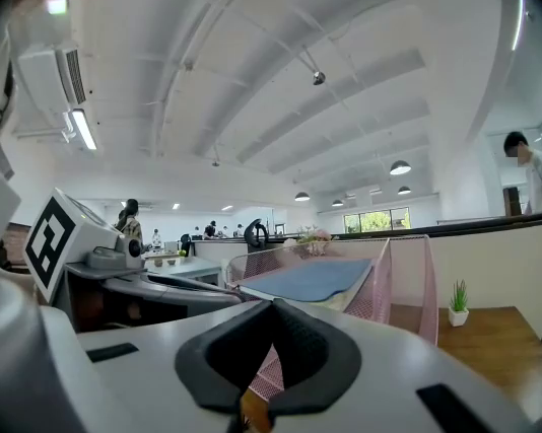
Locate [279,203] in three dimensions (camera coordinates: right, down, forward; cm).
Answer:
(33.5, -51.8, 595.0)

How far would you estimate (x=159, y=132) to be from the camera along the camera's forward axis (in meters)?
2.714

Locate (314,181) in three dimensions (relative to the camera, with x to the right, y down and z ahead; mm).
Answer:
(1719, -1432, 5932)

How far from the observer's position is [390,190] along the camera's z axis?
4767mm

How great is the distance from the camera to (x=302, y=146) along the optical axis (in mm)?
4359

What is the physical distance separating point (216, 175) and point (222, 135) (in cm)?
141.5

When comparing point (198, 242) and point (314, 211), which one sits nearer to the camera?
point (198, 242)

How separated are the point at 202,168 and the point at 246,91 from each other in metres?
2.771

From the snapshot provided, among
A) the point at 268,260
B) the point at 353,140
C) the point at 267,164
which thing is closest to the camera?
the point at 268,260

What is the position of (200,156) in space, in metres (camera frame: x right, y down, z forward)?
(-2.134, -1.824, 4.281)

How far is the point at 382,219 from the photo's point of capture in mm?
4916

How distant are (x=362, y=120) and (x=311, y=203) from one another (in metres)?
3.530

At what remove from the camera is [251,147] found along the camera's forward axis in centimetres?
447.5

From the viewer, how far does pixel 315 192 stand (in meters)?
6.176

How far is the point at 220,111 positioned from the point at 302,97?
1737 millimetres

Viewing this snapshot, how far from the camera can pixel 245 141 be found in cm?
415.3

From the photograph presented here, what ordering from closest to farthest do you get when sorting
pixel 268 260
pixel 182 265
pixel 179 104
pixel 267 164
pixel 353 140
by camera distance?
pixel 268 260
pixel 182 265
pixel 179 104
pixel 353 140
pixel 267 164

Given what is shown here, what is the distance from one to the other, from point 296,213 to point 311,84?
425.6cm

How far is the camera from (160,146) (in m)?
3.106

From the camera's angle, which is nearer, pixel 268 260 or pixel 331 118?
pixel 268 260

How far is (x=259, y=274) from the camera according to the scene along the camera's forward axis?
307mm

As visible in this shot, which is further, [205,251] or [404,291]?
[205,251]

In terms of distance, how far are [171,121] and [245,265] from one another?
373.7 cm
